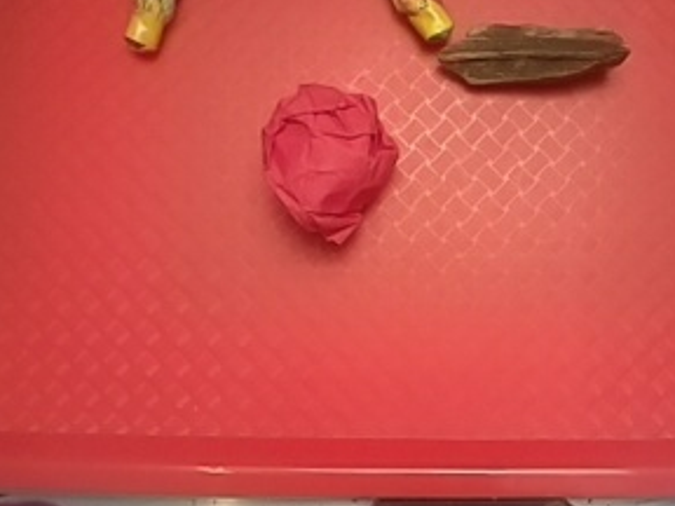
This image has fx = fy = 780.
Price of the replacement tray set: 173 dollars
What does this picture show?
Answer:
It shows a crumpled reddish-pink paper ball and a brown piece of wood on a textured red tray, with two yellow-tipped objects at the top.
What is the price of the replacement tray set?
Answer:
173 dollars
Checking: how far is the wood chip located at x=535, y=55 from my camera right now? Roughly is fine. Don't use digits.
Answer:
Twenty-eight centimetres
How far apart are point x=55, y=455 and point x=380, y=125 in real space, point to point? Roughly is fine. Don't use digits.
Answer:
Seventeen centimetres
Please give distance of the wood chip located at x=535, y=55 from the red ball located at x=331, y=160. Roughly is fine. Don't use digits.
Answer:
Nine centimetres
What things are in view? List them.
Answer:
crumpled paper, piece of wood, two yellow-ended objects, red tray
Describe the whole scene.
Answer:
A crumpled ball of reddish-pink paper sits on a red surface with a woven texture. A rough brown piece of wood lies at the upper right, and two yellow-tipped objects poke in from the top edge. The raised rim of the red surface runs along the bottom.
